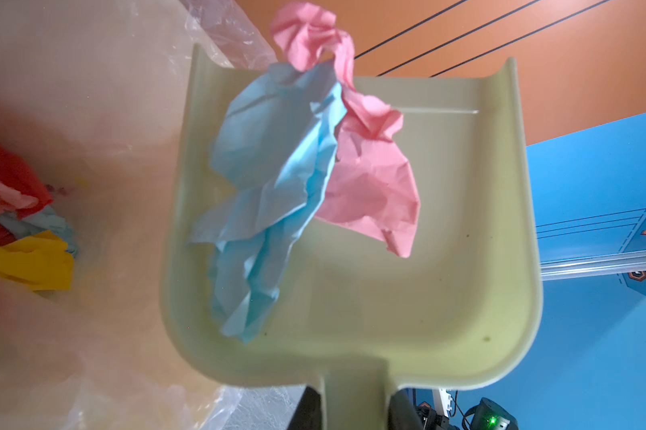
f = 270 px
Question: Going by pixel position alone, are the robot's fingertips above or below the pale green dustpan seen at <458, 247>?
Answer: Below

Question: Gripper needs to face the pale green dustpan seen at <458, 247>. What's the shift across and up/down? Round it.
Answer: Right by 4 cm; up by 4 cm

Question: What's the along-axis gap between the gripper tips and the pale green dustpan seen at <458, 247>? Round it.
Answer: Approximately 3 cm

